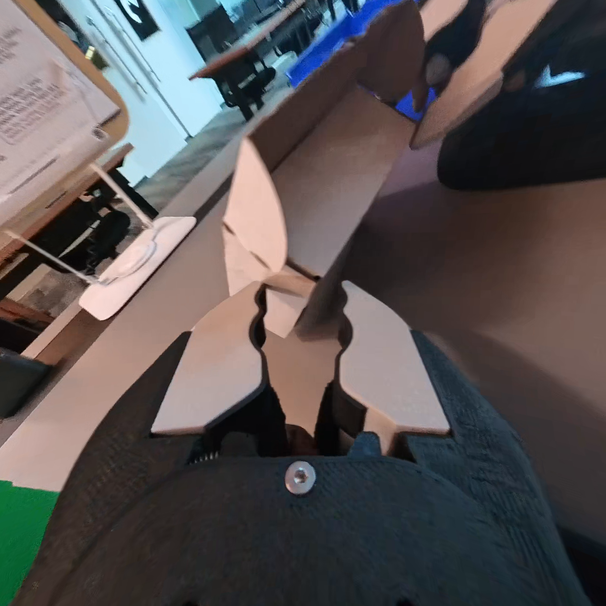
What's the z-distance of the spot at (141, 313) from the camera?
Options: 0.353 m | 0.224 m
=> 0.353 m
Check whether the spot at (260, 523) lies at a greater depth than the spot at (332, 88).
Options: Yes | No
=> No
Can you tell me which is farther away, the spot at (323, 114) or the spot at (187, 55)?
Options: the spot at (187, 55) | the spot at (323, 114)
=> the spot at (187, 55)
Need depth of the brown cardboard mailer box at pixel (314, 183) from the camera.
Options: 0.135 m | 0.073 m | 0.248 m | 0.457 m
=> 0.135 m
